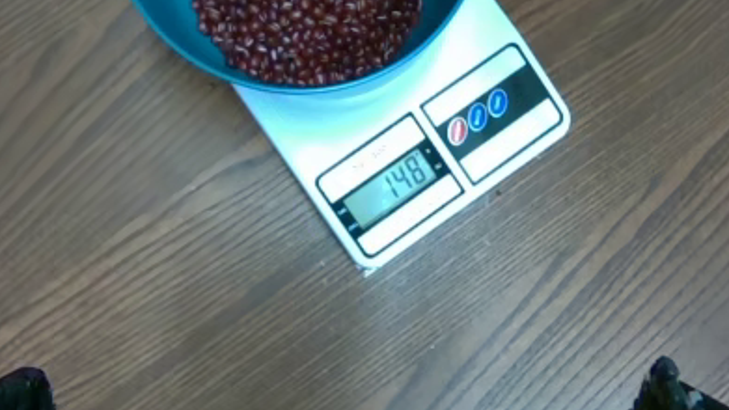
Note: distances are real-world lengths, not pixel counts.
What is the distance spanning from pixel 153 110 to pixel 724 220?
35.3 centimetres

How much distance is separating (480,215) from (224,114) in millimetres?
164

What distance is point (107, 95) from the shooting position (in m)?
0.36

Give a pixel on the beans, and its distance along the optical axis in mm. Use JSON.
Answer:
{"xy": [306, 2], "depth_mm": 302}

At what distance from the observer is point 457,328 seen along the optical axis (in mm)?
360

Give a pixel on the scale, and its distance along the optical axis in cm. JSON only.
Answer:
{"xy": [519, 68], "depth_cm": 35.1}

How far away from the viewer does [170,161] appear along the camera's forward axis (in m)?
0.36

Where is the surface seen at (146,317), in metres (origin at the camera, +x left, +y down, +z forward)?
(0.127, 0.065, 0.350)

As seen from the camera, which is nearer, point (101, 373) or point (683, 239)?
point (101, 373)

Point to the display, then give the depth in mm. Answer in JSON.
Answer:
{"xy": [392, 181], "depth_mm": 346}

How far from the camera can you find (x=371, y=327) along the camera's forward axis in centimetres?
35.7

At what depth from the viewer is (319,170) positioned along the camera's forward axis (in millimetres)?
340

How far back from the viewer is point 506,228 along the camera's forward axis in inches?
14.39

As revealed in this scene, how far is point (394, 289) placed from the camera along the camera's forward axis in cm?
35.9

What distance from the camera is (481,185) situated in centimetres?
35.1

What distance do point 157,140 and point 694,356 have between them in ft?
1.14

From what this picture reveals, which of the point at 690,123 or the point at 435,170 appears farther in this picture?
the point at 690,123

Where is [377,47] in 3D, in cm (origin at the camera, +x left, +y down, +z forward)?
(-0.7, -8.0, 30.7)
